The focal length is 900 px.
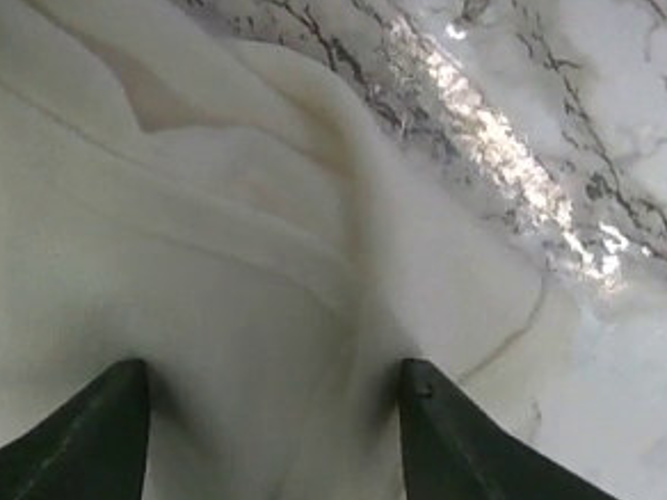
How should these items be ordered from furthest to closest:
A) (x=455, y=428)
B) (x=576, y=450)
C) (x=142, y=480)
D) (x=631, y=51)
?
(x=576, y=450) > (x=631, y=51) > (x=142, y=480) > (x=455, y=428)

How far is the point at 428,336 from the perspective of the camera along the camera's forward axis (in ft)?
0.52

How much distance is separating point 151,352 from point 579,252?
8.3cm

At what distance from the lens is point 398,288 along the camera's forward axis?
0.15 meters

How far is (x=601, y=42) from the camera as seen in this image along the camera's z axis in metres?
0.16

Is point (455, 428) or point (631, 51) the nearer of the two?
point (455, 428)

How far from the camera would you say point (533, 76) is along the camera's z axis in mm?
164

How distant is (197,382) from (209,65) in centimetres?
5.2

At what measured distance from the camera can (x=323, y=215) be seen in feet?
0.49

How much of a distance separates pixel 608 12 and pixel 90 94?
92mm

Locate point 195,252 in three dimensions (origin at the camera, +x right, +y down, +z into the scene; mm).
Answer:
(-22, 0, 145)

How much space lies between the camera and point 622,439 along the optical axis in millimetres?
186

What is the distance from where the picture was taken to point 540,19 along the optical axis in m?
0.16

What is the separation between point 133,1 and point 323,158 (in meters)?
0.04

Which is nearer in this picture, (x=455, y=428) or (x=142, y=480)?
(x=455, y=428)

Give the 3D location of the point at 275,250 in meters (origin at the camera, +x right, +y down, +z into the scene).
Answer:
(-0.010, 0.000, 0.147)

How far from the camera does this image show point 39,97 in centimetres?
13.8
